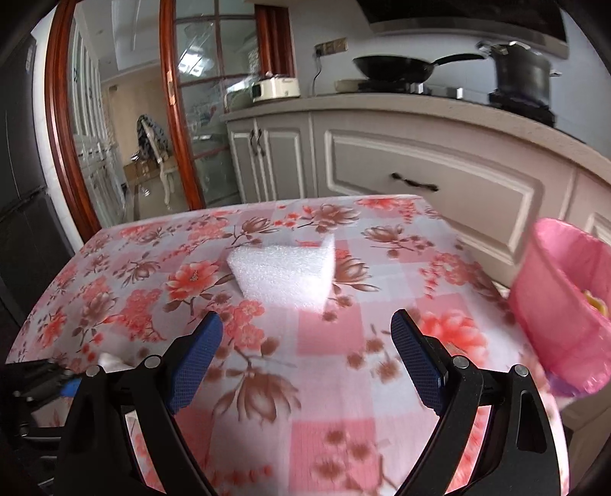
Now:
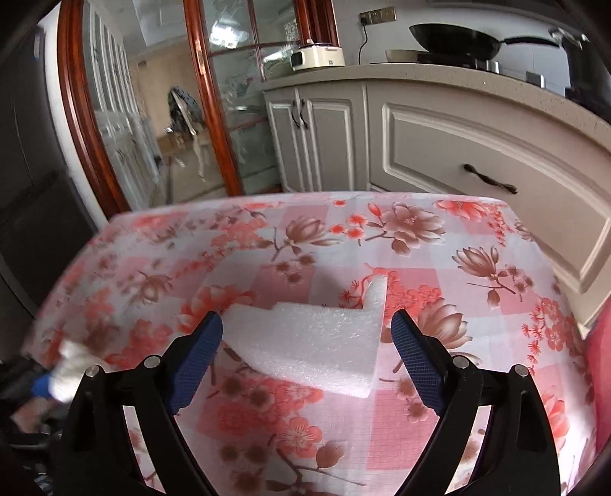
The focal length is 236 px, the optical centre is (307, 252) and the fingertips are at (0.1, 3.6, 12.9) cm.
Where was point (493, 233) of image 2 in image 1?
[401, 216]
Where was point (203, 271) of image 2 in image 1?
[183, 255]
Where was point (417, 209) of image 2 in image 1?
[340, 206]
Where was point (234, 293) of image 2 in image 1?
[206, 264]
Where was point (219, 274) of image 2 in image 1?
[195, 255]
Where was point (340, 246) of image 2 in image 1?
[279, 232]
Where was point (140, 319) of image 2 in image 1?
[136, 289]
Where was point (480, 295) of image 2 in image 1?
[381, 252]
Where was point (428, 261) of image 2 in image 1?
[342, 236]
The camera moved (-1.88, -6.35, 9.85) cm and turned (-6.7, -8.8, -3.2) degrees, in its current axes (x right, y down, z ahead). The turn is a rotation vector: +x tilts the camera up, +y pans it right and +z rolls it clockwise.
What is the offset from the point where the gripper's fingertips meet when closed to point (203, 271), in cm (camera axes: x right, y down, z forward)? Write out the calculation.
Same point in image 1: (183, 255)
Lens distortion: noticeable, but triangulation still works here
With the camera's turn undone = (183, 255) rotated by (6.7, 8.8, 3.2) degrees = (226, 222)
Parallax in y = 222 − 271 = -49 px
Pixels from centre = 222 − 252 = -30 px
Depth = (focal length × move down − pixels from centre × move ahead) / parallax = (236 × (-6.35) − (-30) × 9.85) / (-49) = (-1498.6 − (-295.5)) / (-49) = -1203.1 / (-49) = 24.6 cm
Right of the camera ≈ -11.5 cm
Down from the camera ≈ 2.1 cm
From the fingertips = (right, down, depth) − fingertips = (-11.5, 2.1, 24.6) − (0.1, 3.6, 12.9) = (-11.6, -1.5, 11.7) cm
Would closing now pinch that exact spot? no
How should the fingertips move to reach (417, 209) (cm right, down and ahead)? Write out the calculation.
Same point in image 1: (340, 206)
Lens distortion: too large to triangulate
Depth by eye ≈ 27.2 cm
Right of the camera ≈ 14.0 cm
Down from the camera ≈ -5.4 cm
From the fingertips = (right, down, depth) − fingertips = (14.0, -5.4, 27.2) − (0.1, 3.6, 12.9) = (13.9, -9.0, 14.3) cm
Would closing now pinch that exact spot? no
